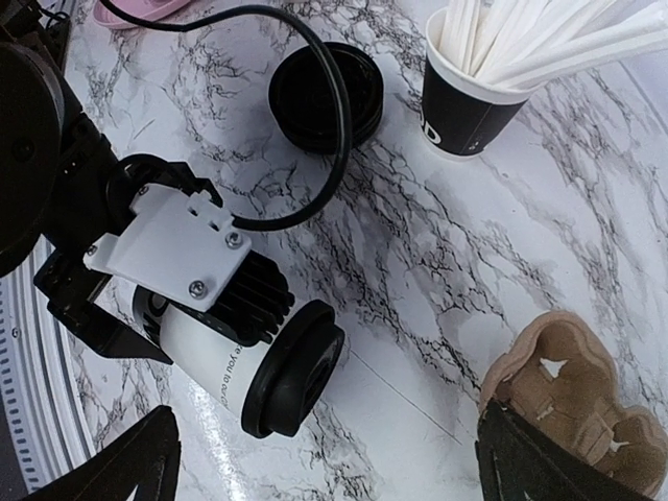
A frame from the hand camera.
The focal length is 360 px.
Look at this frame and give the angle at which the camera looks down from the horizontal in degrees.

74

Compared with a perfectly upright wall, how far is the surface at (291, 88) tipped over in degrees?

59

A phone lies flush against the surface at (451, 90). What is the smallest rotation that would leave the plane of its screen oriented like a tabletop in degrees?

82

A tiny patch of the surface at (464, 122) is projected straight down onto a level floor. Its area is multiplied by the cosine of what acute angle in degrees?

85

